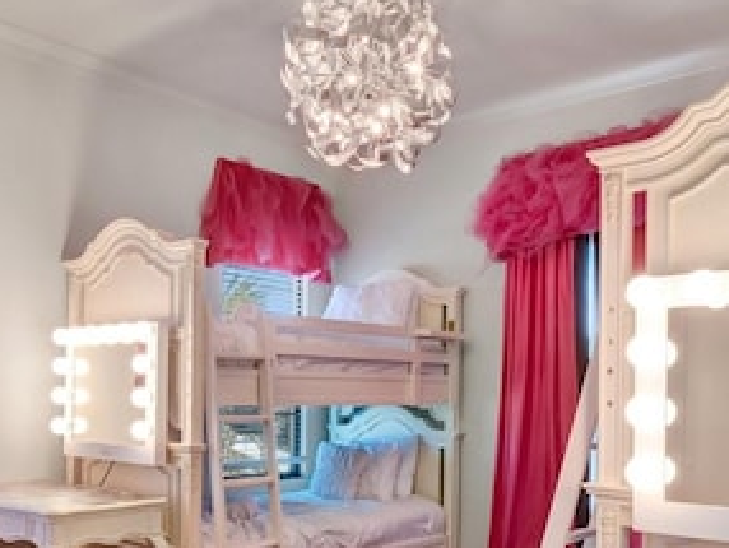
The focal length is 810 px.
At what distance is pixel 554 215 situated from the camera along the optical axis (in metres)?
4.24

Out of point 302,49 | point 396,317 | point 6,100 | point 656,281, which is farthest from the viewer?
point 396,317

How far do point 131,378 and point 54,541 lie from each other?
842 mm

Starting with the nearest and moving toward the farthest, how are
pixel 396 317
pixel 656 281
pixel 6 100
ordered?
pixel 656 281, pixel 6 100, pixel 396 317

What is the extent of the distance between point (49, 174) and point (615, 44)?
272 cm

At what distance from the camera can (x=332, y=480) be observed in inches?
179

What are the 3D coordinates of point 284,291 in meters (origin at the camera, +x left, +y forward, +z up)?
(0.51, 5.22, -0.14)

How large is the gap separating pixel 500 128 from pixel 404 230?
833 mm

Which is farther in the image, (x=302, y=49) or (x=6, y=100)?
(x=6, y=100)

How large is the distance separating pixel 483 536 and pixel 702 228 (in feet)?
9.33

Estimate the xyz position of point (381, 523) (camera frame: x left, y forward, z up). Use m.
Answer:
(-0.09, 4.10, -1.31)

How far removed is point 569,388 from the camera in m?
4.12

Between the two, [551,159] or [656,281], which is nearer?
[656,281]

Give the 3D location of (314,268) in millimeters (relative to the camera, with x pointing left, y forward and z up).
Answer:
(308, 5116, 7)

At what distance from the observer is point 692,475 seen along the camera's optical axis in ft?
6.65

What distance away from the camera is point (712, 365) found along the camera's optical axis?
82.0 inches

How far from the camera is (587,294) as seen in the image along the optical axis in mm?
4223

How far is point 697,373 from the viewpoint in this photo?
210cm

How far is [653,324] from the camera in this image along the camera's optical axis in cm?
213

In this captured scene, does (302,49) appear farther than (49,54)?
No

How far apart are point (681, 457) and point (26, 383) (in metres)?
3.01

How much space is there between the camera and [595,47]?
12.8ft

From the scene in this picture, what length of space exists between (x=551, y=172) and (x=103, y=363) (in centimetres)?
241
